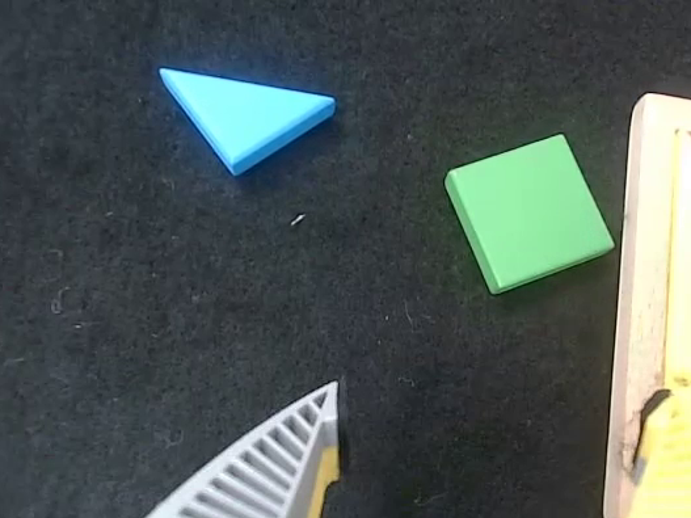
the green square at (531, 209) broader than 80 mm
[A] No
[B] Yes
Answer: A
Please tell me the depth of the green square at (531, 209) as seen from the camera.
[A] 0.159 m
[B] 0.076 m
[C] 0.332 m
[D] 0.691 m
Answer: A
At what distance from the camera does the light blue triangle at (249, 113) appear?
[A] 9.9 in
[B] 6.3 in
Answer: B
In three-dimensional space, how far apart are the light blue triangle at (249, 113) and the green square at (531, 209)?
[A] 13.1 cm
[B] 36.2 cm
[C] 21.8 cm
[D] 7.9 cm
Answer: D
